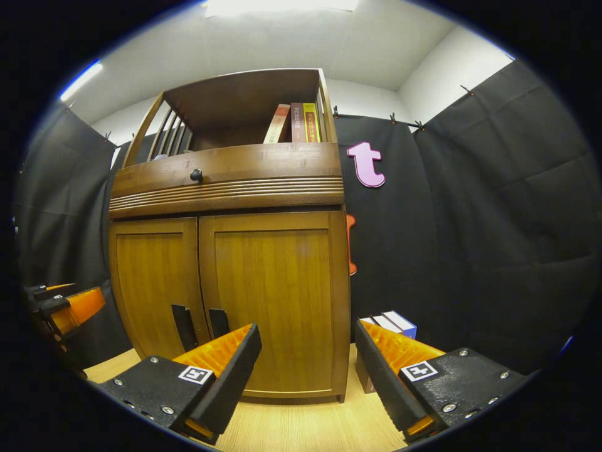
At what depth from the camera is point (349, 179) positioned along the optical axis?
0.907 meters

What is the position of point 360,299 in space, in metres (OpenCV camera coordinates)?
(0.269, 0.378, 0.823)

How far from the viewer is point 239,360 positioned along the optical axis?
0.287 feet

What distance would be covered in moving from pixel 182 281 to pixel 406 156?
3.923 feet

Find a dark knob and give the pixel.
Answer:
(195, 175)

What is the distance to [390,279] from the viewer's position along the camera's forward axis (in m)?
0.846

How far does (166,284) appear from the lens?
345mm

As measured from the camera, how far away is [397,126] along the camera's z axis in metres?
1.009

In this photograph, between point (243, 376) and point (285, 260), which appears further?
point (285, 260)

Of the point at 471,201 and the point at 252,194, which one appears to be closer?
the point at 252,194

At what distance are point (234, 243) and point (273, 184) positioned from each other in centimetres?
14.7

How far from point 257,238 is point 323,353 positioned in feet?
0.991

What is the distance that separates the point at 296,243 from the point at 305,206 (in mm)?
81

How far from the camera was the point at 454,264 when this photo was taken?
79.8cm

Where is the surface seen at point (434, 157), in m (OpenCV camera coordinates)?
(0.789, -0.469, 0.932)

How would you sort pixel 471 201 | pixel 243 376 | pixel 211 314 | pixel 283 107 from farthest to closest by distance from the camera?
pixel 471 201 → pixel 283 107 → pixel 211 314 → pixel 243 376

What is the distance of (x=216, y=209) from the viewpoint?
0.363 metres

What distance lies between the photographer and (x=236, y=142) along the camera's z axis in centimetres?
78.7
